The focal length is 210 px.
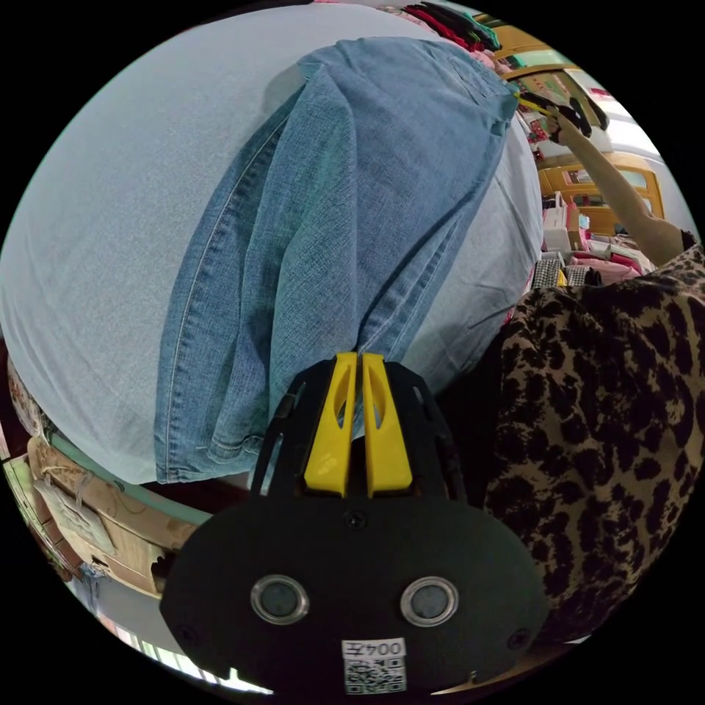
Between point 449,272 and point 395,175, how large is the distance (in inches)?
4.62

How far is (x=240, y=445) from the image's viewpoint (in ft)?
0.479

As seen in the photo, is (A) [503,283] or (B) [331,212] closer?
(B) [331,212]

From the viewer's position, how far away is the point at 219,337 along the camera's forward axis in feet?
0.448

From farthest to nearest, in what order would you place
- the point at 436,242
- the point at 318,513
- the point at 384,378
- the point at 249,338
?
the point at 436,242 > the point at 249,338 > the point at 384,378 > the point at 318,513

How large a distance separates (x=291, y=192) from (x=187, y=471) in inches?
10.31

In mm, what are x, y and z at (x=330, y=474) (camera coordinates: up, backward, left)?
(-38, -62, 8)

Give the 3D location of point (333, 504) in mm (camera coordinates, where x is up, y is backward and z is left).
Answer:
(-40, -49, 6)

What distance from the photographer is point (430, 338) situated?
0.718 feet

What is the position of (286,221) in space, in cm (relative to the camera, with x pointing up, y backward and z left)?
(9.6, -12.3, 4.9)

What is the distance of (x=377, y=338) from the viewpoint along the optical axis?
0.179 m

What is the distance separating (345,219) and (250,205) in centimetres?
7.6

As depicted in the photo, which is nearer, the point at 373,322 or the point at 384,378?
the point at 384,378

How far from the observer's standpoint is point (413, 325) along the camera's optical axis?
196mm

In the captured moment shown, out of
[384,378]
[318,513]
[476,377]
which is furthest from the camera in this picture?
[476,377]

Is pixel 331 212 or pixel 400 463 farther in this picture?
pixel 331 212

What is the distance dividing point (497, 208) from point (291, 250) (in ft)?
1.044

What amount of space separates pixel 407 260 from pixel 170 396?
234mm

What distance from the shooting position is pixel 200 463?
152 millimetres

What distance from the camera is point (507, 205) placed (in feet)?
0.747

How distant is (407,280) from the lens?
6.93 inches

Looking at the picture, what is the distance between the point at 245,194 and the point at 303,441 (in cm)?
17.0

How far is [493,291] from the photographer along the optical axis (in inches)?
9.81
